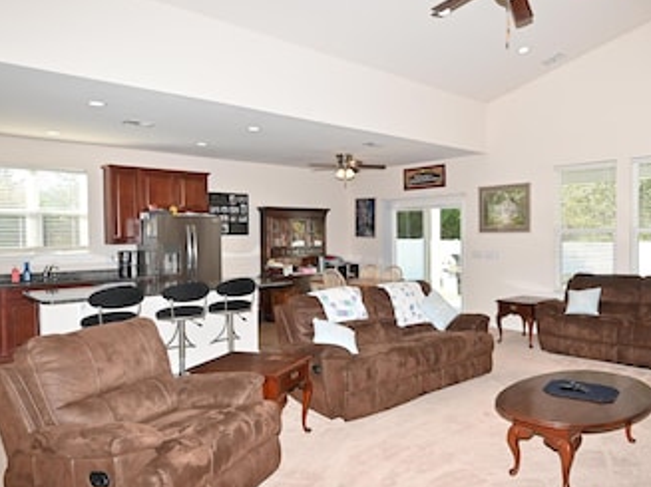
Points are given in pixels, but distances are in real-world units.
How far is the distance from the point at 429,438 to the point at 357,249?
264 inches

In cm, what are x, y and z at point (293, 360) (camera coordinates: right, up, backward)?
(-19, -85, -388)

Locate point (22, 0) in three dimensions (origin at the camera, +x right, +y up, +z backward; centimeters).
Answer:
(-198, 164, -394)

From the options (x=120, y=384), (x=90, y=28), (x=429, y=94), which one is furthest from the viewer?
(x=429, y=94)

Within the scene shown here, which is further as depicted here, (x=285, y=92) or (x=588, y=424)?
(x=285, y=92)

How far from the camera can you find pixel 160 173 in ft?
25.7

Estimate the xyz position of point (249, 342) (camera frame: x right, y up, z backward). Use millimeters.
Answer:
(-755, -1076, -5900)

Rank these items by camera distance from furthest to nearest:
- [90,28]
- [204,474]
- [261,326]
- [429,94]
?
[261,326] → [429,94] → [90,28] → [204,474]

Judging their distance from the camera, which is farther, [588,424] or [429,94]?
[429,94]

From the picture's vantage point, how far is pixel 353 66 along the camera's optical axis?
5.83 m

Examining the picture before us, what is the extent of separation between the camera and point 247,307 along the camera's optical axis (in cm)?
566

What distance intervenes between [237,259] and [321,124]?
12.5 feet

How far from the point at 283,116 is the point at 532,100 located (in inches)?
149

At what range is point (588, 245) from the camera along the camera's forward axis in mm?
6521

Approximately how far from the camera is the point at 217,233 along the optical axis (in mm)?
7788

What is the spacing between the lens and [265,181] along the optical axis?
30.2 ft

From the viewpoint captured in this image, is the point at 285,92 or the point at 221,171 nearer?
the point at 285,92

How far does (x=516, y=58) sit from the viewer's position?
19.9ft

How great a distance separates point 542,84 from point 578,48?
85 centimetres

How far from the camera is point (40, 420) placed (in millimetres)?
2737

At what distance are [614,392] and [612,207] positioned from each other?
3.85 meters

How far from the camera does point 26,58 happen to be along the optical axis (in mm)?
3969

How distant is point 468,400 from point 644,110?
4.18m
